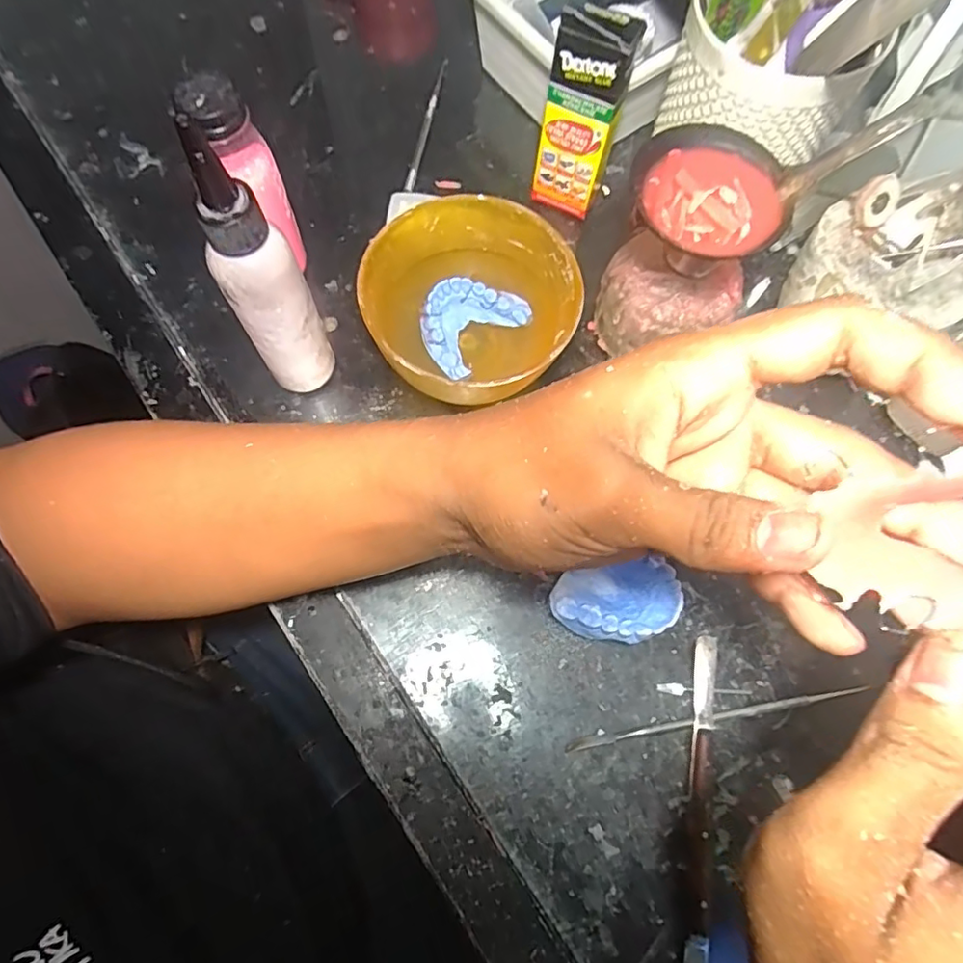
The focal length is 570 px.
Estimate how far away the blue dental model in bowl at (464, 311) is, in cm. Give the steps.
Endpoints: (437, 368), (518, 295)
Actual size ≈ 6.0 cm
Size in the image = √((518 − 437)² + (368 − 295)²) = 109 px
Depth = focal length × actual size / size in the image = 570 × 6.0 / 109 = 31.4 cm
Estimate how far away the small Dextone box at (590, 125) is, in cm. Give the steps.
Endpoints: (608, 9), (550, 208)
Actual size ≈ 11.8 cm
Size in the image = √((608 − 550)² + (208 − 9)²) = 207 px
Depth = focal length × actual size / size in the image = 570 × 11.8 / 207 = 32.5 cm
